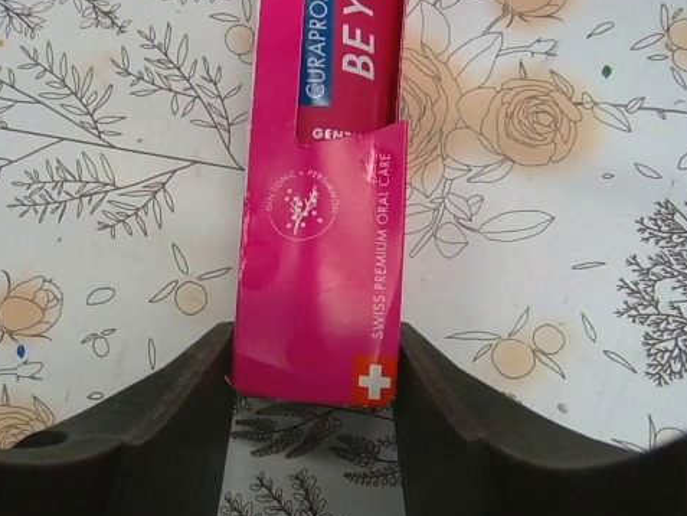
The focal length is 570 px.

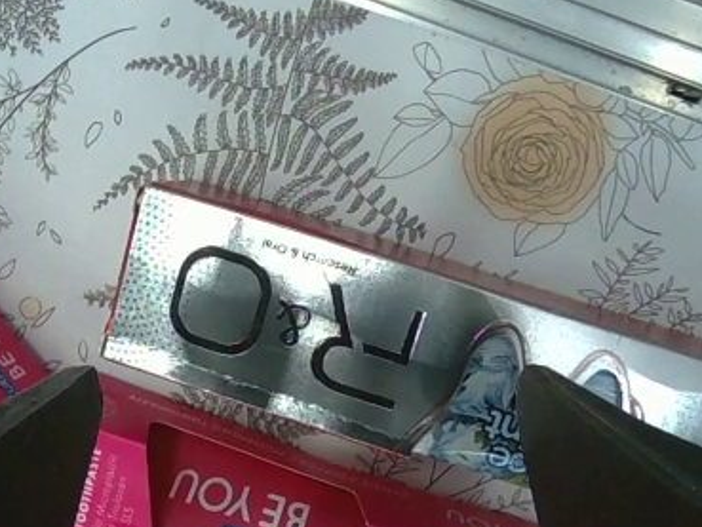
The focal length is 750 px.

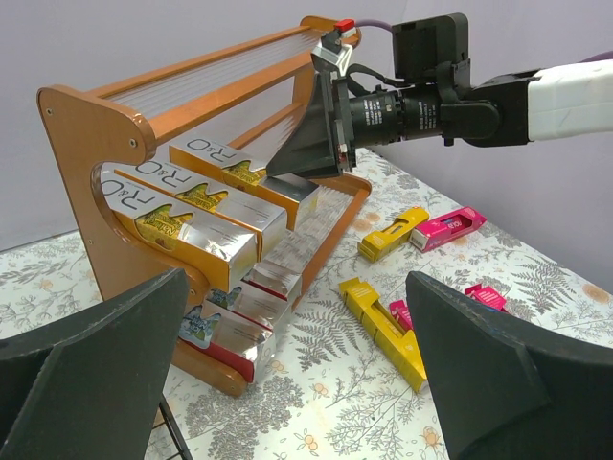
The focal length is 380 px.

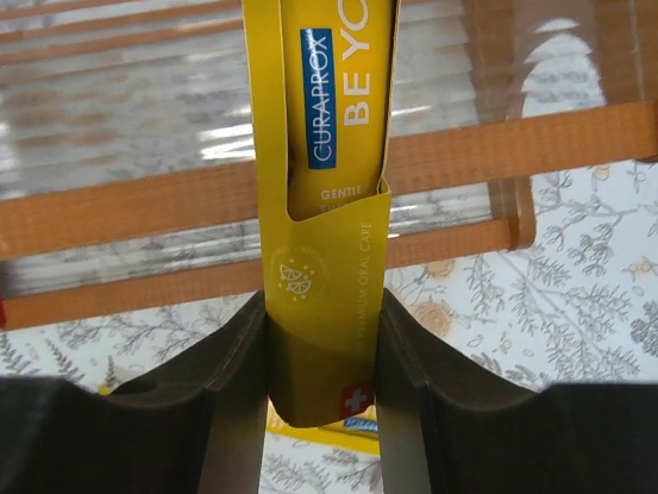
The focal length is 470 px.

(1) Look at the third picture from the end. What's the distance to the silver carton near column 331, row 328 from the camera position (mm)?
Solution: 182 millimeters
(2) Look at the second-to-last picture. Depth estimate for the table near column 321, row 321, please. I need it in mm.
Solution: 521 millimeters
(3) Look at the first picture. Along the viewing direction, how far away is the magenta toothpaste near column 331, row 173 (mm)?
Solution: 122 millimeters
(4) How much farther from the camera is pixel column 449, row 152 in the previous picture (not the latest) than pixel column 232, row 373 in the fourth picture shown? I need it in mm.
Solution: 748 millimeters
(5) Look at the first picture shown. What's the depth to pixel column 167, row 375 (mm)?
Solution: 104 millimeters
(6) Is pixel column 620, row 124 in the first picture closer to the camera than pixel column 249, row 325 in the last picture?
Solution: no
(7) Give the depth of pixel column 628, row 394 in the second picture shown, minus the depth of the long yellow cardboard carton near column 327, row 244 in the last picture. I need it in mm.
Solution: 62 millimeters
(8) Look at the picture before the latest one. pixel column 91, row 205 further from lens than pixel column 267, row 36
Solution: no
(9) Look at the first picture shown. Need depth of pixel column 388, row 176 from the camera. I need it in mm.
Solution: 121 millimeters
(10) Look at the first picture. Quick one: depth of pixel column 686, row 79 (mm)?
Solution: 165 millimeters
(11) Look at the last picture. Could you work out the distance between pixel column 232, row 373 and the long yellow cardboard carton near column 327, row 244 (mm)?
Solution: 45 millimeters
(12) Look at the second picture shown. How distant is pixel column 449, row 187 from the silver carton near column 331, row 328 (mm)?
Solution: 61 millimeters
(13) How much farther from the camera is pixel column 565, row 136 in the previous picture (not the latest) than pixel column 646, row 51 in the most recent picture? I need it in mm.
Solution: 166 millimeters
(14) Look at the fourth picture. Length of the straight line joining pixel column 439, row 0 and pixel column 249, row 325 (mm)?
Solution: 283 millimeters
